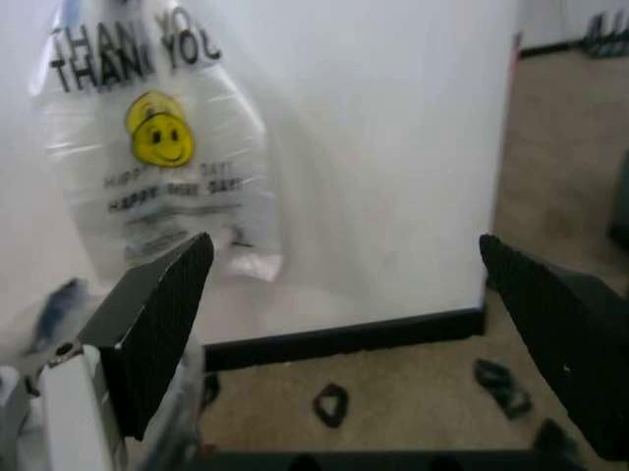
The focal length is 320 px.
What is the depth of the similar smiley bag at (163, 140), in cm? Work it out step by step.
Real size ≈ 30.2 cm
Opposite edges: (45, 140), (268, 140)
Size in pixels = 268 − 45 = 223 px
Distance from the camera = focal length × real size ÷ size in pixels = 320 × 30.2 ÷ 223 = 43.3 cm
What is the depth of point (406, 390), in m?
0.569
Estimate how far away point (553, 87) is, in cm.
180.7
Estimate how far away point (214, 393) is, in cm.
61.3
